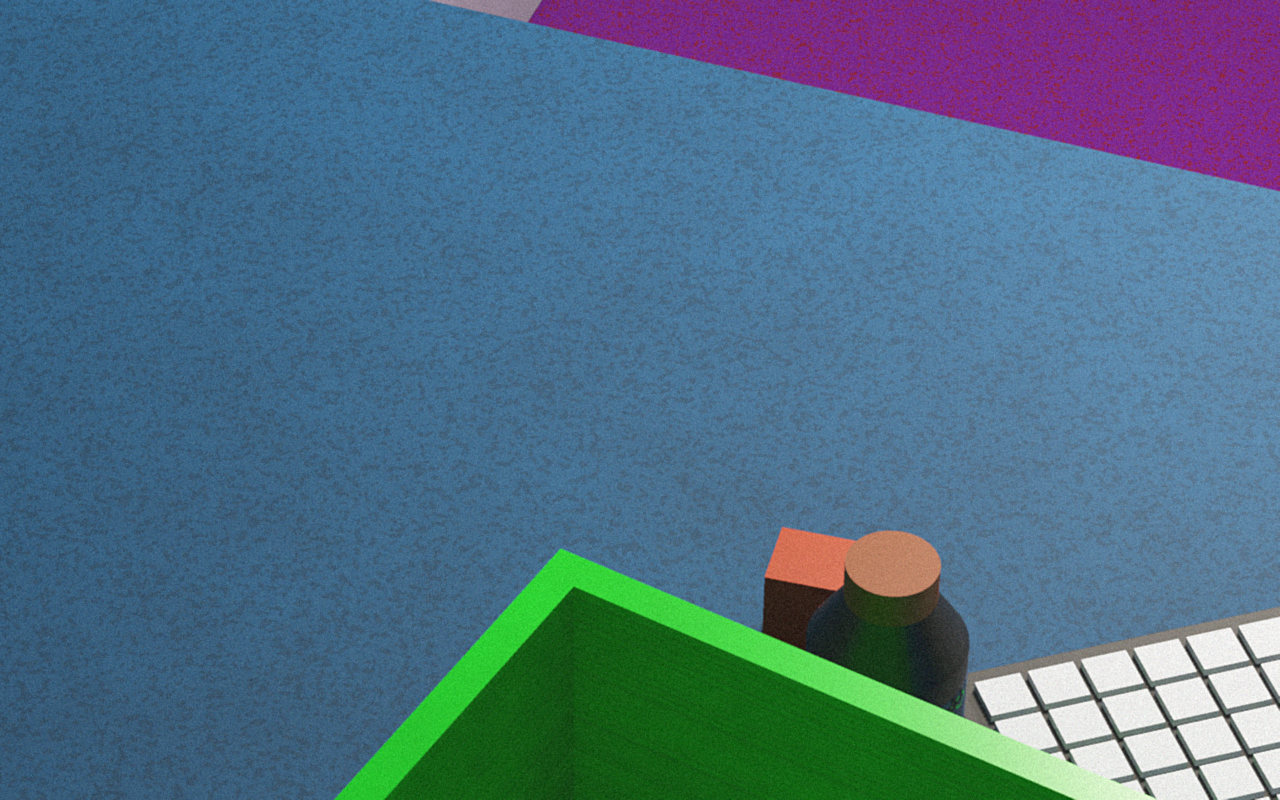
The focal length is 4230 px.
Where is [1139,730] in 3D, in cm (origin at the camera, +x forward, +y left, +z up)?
(139.5, -16.5, -10.9)

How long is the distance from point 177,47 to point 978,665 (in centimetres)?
46.1

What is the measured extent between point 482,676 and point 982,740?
14.2 cm

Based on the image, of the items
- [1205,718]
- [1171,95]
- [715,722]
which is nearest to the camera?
[715,722]

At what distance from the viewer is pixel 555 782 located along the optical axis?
1262 mm

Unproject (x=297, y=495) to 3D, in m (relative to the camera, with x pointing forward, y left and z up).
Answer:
(1.500, 0.121, -0.034)

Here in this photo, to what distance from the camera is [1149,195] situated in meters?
1.634

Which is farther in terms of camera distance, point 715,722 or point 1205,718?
point 1205,718

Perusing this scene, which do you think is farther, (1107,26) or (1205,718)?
(1107,26)

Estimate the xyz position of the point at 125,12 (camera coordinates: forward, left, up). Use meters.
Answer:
(1.718, 0.209, 0.157)

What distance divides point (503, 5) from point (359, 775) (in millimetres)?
1673

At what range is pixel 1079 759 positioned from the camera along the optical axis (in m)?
1.383

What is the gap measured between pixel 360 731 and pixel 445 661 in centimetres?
4.3

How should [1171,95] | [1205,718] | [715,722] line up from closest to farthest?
[715,722] < [1205,718] < [1171,95]

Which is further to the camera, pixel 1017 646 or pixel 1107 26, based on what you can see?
pixel 1107 26

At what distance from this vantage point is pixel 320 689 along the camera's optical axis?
56.21 inches

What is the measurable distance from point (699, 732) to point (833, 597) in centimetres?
12.4

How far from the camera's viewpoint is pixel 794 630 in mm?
1429

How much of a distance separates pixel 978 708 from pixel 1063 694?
2.9 centimetres

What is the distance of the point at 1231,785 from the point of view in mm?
1374

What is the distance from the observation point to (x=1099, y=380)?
1.551 meters

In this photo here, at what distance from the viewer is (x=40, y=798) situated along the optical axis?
1389 millimetres

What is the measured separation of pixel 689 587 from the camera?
1.467 metres
